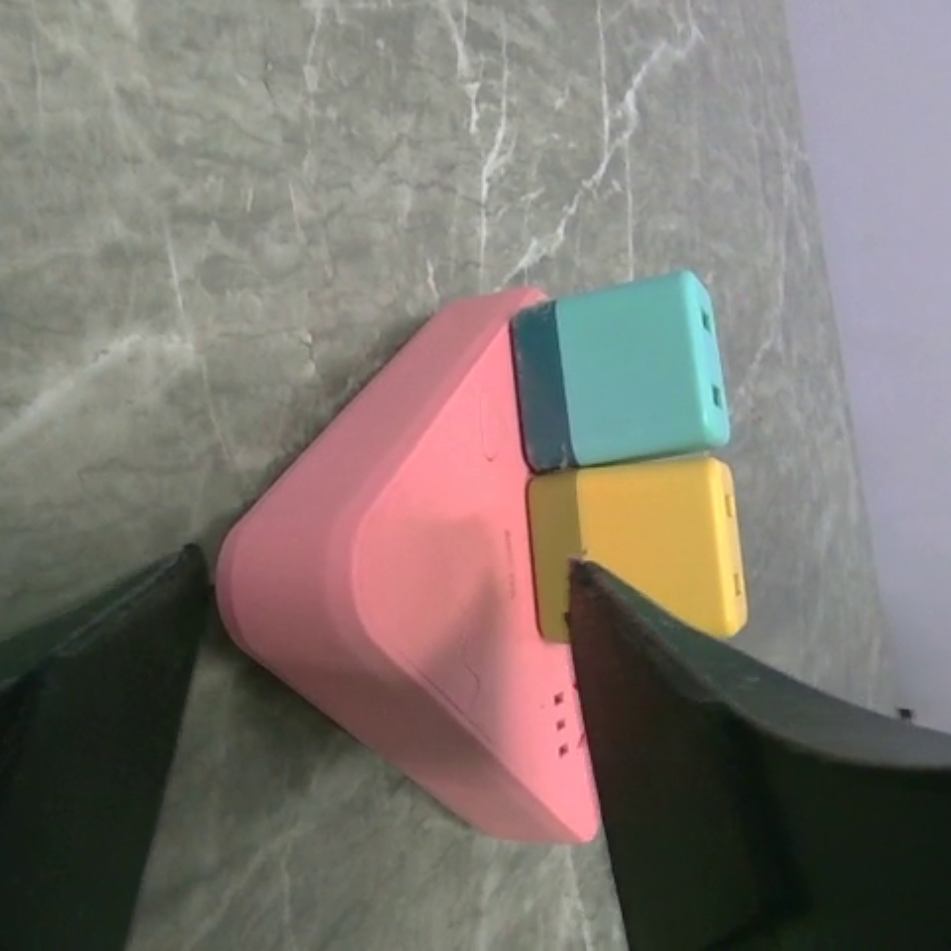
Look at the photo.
Prompt: Does the teal plug come in wider than 0.06m? Answer in JSON.
Response: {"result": false}

Prompt: Which horizontal direction does the teal plug take toward the pink triangular socket block @ (375, 579) in this image, right or left? Answer in JSON.
Response: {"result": "left"}

Prompt: with the teal plug as reference, is the pink triangular socket block @ (375, 579) up or down in the image
Answer in JSON.
Response: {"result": "down"}

